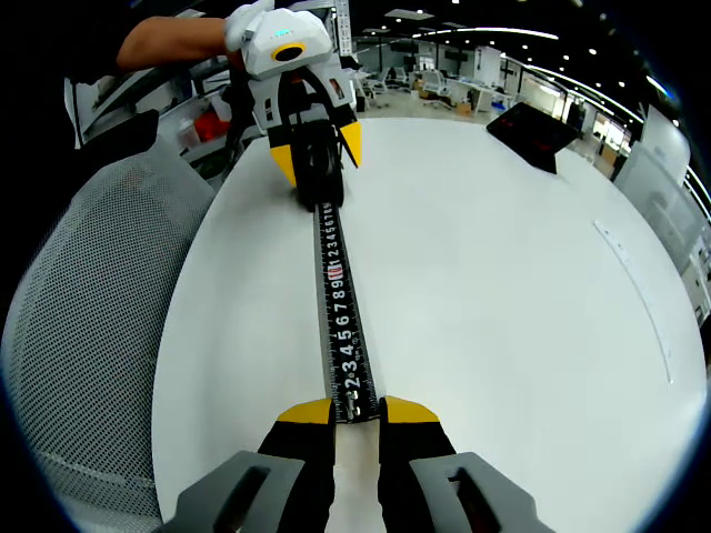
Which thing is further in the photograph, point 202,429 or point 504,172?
point 504,172

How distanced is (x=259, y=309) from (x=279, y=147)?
0.552 ft

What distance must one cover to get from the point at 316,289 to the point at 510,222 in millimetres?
214

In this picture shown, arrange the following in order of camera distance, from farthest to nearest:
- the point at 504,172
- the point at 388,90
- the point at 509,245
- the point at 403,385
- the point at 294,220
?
1. the point at 388,90
2. the point at 504,172
3. the point at 294,220
4. the point at 509,245
5. the point at 403,385

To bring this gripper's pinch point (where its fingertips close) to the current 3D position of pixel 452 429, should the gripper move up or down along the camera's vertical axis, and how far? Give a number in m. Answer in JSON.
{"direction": "down", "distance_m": 0.025}

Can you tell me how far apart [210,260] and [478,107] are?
168.74 inches

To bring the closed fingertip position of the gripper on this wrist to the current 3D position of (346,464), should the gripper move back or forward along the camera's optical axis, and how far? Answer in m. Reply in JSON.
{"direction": "back", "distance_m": 0.023}

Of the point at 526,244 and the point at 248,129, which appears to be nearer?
the point at 526,244

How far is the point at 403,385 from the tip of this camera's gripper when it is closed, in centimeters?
2.4

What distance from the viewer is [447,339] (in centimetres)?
14.7

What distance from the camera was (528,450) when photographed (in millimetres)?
92

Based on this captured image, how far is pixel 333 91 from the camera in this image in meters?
0.171

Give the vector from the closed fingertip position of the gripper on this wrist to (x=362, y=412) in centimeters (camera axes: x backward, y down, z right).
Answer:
(1.5, 0.7, -0.2)

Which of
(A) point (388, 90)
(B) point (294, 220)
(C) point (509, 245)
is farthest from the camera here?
(A) point (388, 90)

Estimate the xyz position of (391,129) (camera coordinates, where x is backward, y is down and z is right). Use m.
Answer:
(-0.393, -0.302, 0.065)

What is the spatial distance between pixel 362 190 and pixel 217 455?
0.934ft

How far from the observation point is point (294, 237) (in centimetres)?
21.5

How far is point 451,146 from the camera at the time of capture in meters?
0.338

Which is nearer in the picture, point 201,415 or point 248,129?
point 201,415

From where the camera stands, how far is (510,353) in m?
0.135

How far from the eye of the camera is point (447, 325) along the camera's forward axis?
15.2 cm

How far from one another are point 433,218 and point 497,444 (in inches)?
7.97

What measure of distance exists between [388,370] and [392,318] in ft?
0.122

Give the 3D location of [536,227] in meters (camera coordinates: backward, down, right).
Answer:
(-0.210, -0.063, 0.204)

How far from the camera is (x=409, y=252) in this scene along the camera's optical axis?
0.194 metres

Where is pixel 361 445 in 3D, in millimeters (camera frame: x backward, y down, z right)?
(-109, 92, 2)

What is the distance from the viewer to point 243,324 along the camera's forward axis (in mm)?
161
